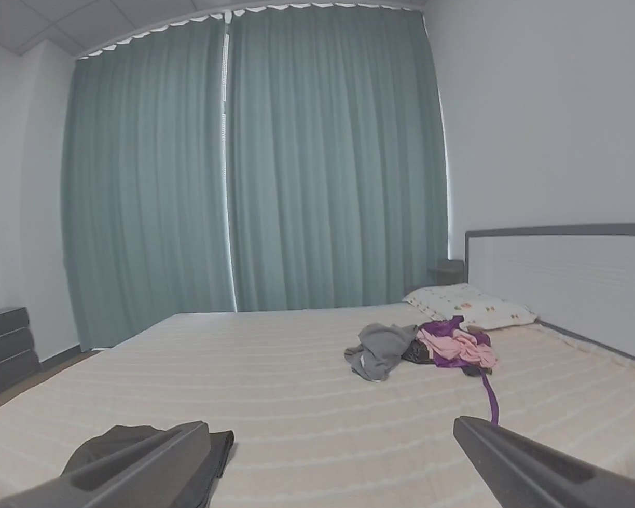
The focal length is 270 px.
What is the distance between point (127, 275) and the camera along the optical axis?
1940 millimetres

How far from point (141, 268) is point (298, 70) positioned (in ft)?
6.469

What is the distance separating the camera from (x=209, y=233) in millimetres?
1923

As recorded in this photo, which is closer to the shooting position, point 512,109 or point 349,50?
point 512,109

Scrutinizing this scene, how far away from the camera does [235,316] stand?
5.113ft

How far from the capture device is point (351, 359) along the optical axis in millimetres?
824

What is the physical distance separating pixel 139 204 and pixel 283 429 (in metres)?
2.109

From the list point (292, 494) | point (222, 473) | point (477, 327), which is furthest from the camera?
point (477, 327)

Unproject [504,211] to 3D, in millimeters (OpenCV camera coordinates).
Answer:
(1011, -257, 1285)

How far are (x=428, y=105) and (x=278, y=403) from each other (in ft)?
7.451

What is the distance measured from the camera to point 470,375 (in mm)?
650

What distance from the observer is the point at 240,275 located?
1.942 m

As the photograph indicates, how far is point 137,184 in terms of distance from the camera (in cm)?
192.0

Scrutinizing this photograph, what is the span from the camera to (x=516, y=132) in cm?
112.6

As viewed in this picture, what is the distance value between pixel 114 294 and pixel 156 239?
25.54 inches

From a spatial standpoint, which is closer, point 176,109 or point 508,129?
point 508,129

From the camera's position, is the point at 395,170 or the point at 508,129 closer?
the point at 508,129

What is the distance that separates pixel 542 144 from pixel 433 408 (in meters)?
1.221

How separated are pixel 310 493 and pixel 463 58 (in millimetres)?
2299

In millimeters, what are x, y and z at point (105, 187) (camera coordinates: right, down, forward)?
(-1776, -608, 1920)

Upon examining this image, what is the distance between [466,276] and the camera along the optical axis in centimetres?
164.8

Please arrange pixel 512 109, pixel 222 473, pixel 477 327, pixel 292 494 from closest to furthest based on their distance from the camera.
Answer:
pixel 292 494
pixel 222 473
pixel 477 327
pixel 512 109

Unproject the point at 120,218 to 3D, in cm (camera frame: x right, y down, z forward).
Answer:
(-160.5, -33.0, 192.8)
